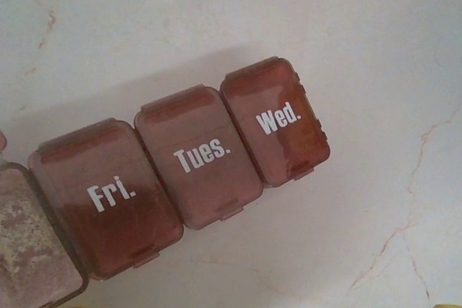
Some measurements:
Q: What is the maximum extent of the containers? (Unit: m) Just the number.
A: 0.041
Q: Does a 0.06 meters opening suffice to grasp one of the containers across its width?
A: Yes
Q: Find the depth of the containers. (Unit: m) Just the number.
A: 0.097
